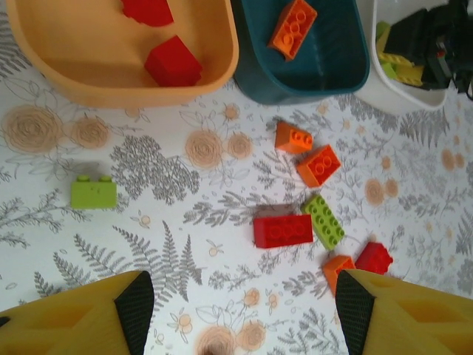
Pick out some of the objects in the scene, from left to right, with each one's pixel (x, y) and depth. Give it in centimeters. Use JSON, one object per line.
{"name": "green toy brick", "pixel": [86, 194], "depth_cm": 21.4}
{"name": "orange plastic bin", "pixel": [94, 55], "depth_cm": 25.6}
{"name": "red toy brick", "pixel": [171, 63], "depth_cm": 25.6}
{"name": "orange toy brick", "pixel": [290, 139], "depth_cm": 31.5}
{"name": "red toy brick", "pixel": [290, 230], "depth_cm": 30.8}
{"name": "orange toy brick", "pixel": [295, 20], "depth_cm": 34.0}
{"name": "orange toy brick", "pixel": [315, 170], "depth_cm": 33.5}
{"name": "green toy brick", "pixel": [329, 232], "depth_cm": 34.4}
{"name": "teal plastic bin", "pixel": [332, 59], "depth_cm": 37.1}
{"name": "red toy brick", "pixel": [375, 258], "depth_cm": 36.7}
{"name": "green toy brick", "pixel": [389, 69], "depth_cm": 38.4}

